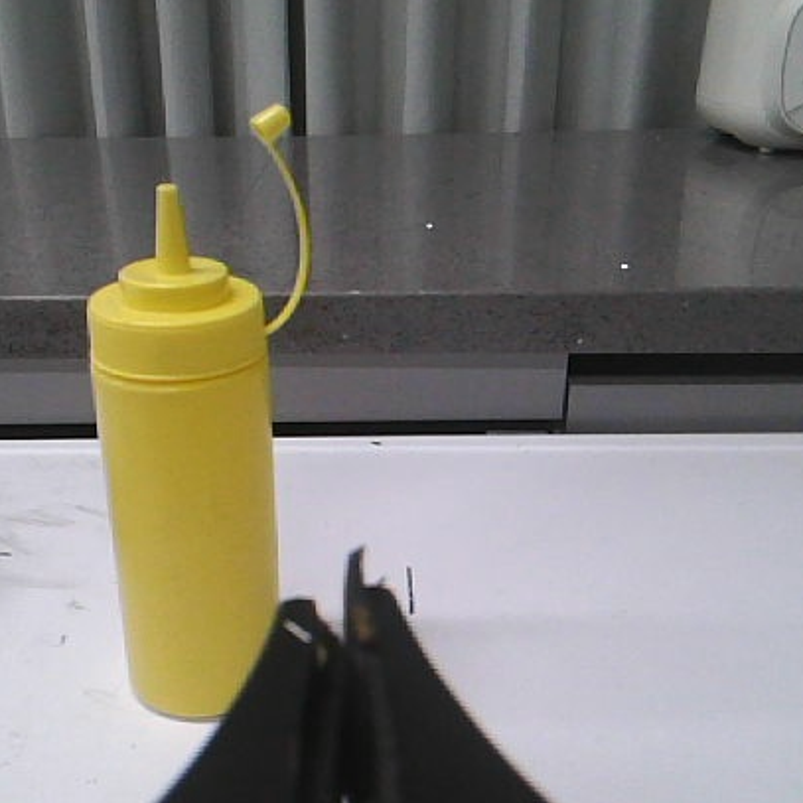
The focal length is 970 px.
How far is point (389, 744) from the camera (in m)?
0.080
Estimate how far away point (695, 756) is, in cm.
35.3
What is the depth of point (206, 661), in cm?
36.6
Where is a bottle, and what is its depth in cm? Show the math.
Location: (184, 515)
Edge pixels: (157, 711), (201, 258)
Span in the image = √((201 − 157)² + (711 − 258)²) = 455 px
Real span ≈ 17.5 cm
Depth = focal length × real span ÷ span in the image = 970 × 17.5 ÷ 455 = 37.3 cm
